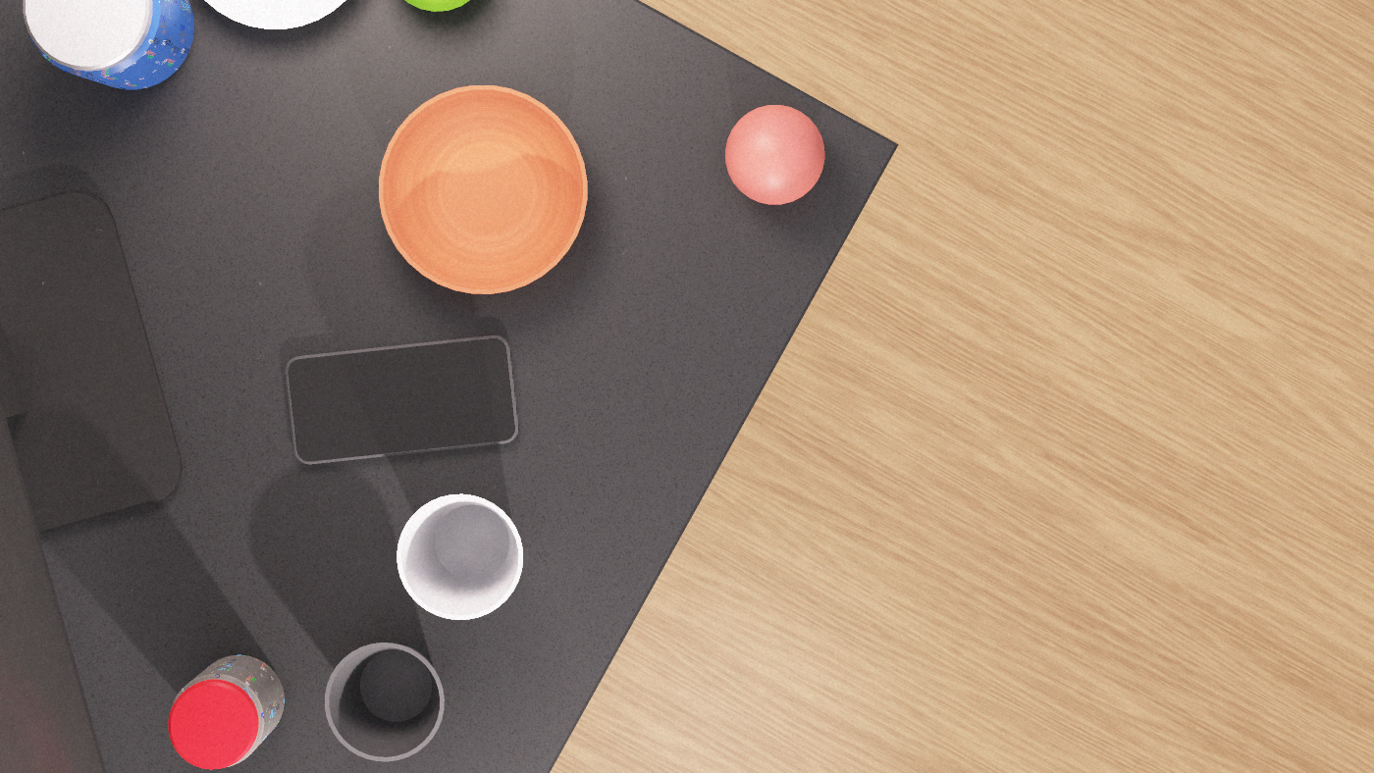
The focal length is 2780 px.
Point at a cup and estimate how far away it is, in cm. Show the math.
Position in the image: (384, 701)
Edges: (325, 701), (444, 701)
Span in the image = 444 − 325 = 119 px
Real span ≈ 8.0 cm
Depth = focal length × real span / span in the image = 2780 × 8.0 / 119 = 186.9 cm
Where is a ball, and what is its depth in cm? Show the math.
Position in the image: (774, 154)
Edges: (774, 105), (774, 204)
Span in the image = 204 − 105 = 99 px
Real span ≈ 6.5 cm
Depth = focal length × real span / span in the image = 2780 × 6.5 / 99 = 182.5 cm
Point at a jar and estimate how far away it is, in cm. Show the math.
Position in the image: (226, 712)
Edges: (193, 679), (258, 744)
Span in the image = √((258 − 193)² + (744 − 679)²) = 92 px
Real span ≈ 5.9 cm
Depth = focal length × real span / span in the image = 2780 × 5.9 / 92 = 178.3 cm
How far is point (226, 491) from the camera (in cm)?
189.9
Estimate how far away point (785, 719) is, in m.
2.86
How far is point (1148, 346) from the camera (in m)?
2.84
